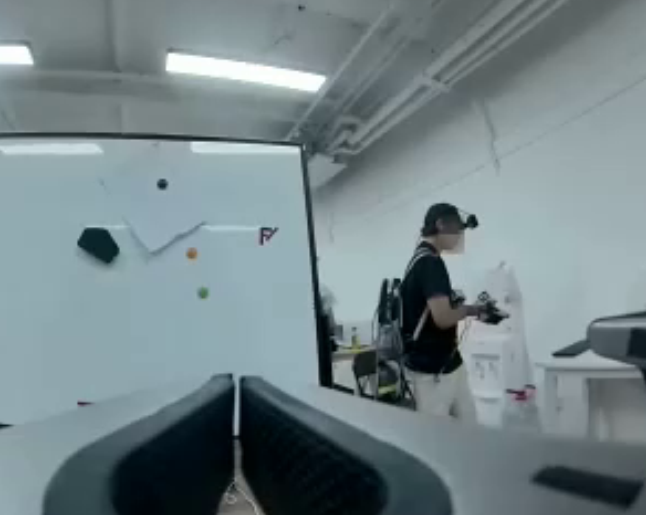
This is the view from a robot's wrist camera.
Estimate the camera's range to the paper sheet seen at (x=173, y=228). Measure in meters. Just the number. 0.896
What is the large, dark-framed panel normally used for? Writing and displaying notes
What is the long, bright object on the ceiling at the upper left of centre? A fluorescent-style light fixture
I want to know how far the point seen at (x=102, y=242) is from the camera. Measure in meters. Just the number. 0.786
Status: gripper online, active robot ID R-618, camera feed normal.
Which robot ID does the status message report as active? The active robot ID is R-618.
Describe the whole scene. This is a white-walled indoor room with exposed pipes and bright ceiling lights. A large board with magnets on it fills the left side, while a person in a cap and dark shirt stands on the right holding a device. Two dark gripper fingers point into the view from the bottom edge.
